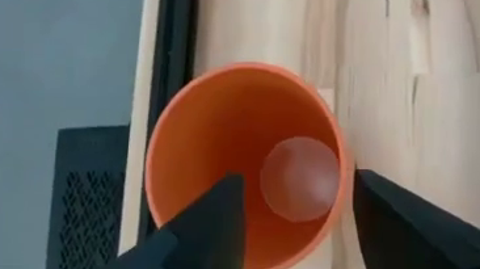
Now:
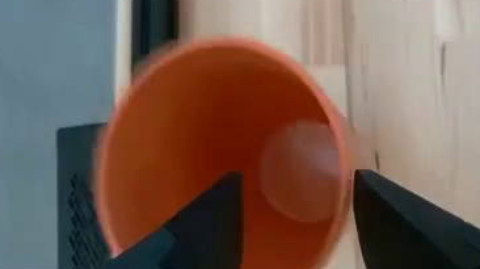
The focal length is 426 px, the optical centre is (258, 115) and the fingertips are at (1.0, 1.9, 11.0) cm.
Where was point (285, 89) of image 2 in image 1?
[294, 107]
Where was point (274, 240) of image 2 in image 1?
[265, 236]
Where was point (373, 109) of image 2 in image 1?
[354, 126]
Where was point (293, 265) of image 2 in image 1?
[280, 257]
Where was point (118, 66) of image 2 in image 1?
[140, 75]
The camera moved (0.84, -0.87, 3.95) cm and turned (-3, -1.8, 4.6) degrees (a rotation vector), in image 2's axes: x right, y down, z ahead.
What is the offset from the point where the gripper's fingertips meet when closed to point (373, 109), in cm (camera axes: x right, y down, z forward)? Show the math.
In image 1: (354, 126)
Lens distortion: small
With the camera's turn undone = (354, 126) rotated by (3, 1.8, -4.6) degrees = (368, 95)
Disparity in y = 95 - 109 = -14 px
Pixels from centre = 95 - 115 = -20 px
Depth = (focal length · move down - pixels from centre · move ahead) / disparity = (426 · (-0.87) - (-20) · 3.95) / (-14) = (-370.62 - (-79)) / (-14) = -291.62 / (-14) = 20.8 cm
Right of the camera = (x - centre x) · depth / focal length = (373 - 258) · 20.8 / 426 = 5.6 cm
Down from the camera = (y - centre y) · depth / focal length = (109 - 115) · 20.8 / 426 = -0.3 cm
Offset = (right, down, depth) - fingertips = (5.6, -0.3, 20.8) - (1.0, 1.9, 11.0) = (4.6, -2.2, 9.8) cm
Would closing now pinch that exact spot? no
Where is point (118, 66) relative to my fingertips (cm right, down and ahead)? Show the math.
In image 1: (140, 75)
Lens distortion: small
With the camera's turn undone = (140, 75) rotated by (3, 1.8, -4.6) degrees = (150, 62)
Disparity in x = 150 - 118 = 32 px
Pixels from centre = 150 - 258 = -108 px
Depth = (focal length · move right - pixels from centre · move ahead) / disparity = (426 · 0.84 - (-108) · 3.95) / 32 = (357.84 - (-426.6)) / 32 = 784.44 / 32 = 24.5 cm
Right of the camera = (x - centre x) · depth / focal length = (118 - 258) · 24.5 / 426 = -8.1 cm
Down from the camera = (y - centre y) · depth / focal length = (66 - 115) · 24.5 / 426 = -2.8 cm
Offset = (right, down, depth) - fingertips = (-8.1, -2.8, 24.5) - (1.0, 1.9, 11.0) = (-9.1, -4.7, 13.5) cm
Would closing now pinch that exact spot? no
